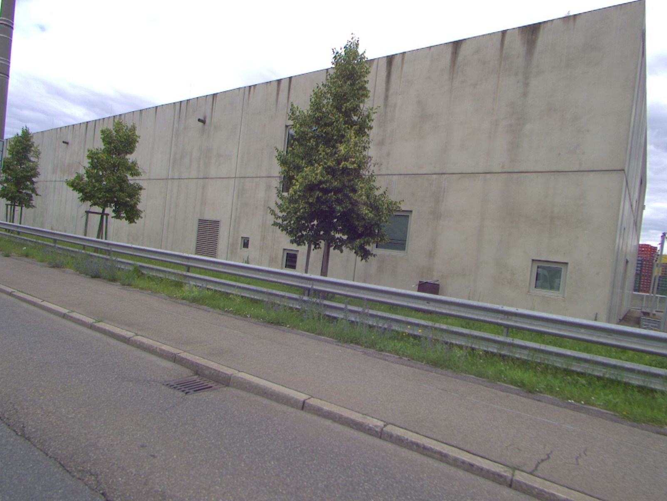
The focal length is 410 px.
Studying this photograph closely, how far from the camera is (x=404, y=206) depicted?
40.4ft

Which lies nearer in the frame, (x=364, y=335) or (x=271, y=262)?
(x=364, y=335)

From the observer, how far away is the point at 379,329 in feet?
23.8

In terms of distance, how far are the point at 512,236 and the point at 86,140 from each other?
88.2ft

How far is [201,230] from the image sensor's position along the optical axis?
18494 mm

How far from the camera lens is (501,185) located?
34.9ft

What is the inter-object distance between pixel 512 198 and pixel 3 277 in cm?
1246

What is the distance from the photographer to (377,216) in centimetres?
1005

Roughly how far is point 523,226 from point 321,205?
513cm

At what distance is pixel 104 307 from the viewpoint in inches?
300

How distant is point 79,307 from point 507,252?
31.3 ft

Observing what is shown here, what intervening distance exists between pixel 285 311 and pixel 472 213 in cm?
581

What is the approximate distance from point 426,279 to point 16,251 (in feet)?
46.1

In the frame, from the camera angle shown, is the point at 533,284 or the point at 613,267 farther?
the point at 533,284

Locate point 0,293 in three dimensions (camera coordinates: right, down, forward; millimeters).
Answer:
(-6583, 825, 8247)

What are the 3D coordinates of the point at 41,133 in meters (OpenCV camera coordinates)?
(-22.20, -8.53, 31.93)

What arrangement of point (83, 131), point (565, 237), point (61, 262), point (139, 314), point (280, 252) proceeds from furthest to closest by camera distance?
point (83, 131) → point (280, 252) → point (61, 262) → point (565, 237) → point (139, 314)

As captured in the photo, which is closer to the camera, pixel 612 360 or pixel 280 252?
pixel 612 360

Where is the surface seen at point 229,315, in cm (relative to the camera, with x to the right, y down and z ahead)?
(-204, 122, 809)

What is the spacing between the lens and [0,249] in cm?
1512

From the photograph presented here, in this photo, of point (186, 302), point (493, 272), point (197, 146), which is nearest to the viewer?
point (186, 302)

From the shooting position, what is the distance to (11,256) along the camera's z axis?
13823 mm

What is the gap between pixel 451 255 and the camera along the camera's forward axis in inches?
447
